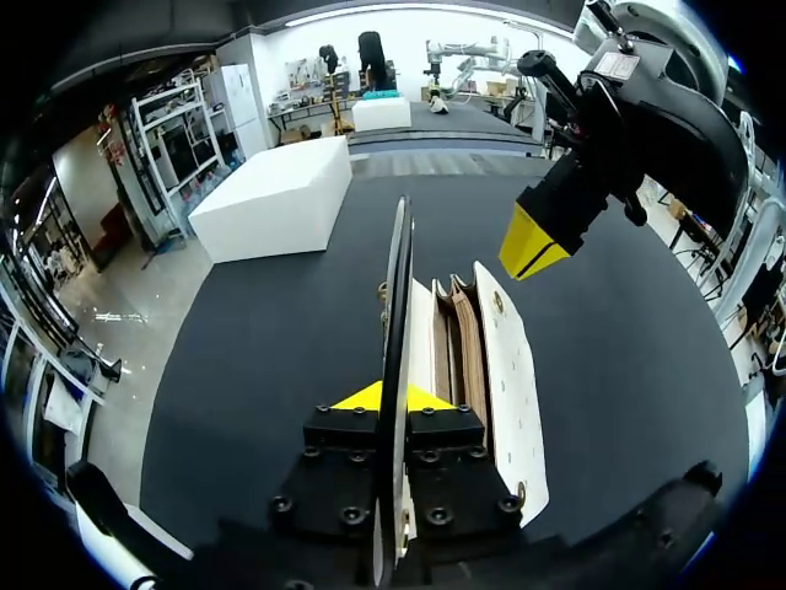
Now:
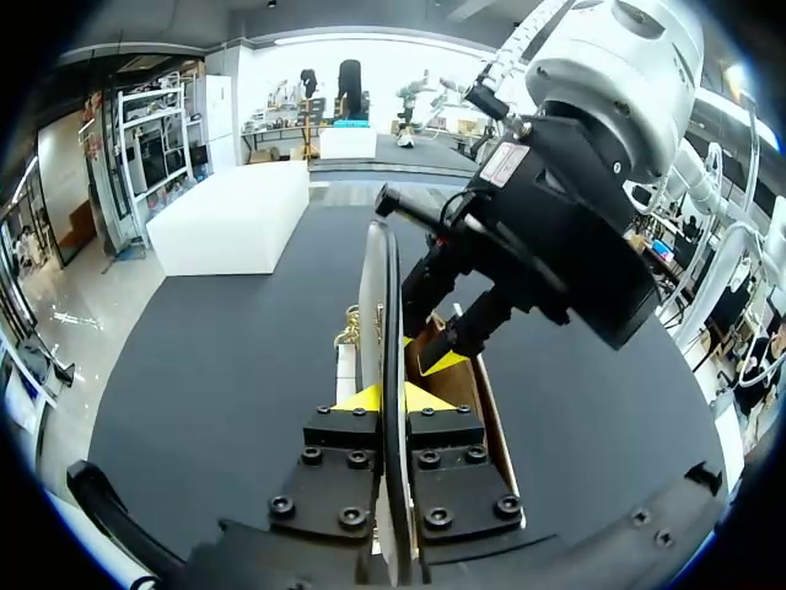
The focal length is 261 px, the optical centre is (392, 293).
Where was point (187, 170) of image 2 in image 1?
[217, 158]
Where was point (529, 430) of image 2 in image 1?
[582, 400]
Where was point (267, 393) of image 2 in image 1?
[329, 370]
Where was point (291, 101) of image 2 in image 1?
[314, 78]
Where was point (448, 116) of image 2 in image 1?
[477, 79]
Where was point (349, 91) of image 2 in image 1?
[372, 62]
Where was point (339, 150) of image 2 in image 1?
[373, 121]
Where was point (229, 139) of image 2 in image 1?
[255, 123]
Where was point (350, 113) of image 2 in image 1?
[377, 84]
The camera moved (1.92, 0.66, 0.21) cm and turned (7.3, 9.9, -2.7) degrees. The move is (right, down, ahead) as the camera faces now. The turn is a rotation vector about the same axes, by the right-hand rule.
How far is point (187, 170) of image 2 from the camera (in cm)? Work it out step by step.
Match in image 1: (217, 158)
Lens distortion: too large to triangulate
Depth by eye ≈ 266.7 cm
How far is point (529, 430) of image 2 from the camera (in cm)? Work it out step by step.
Match in image 1: (582, 400)
Lens distortion: too large to triangulate
Depth by eye ≈ 27.9 cm
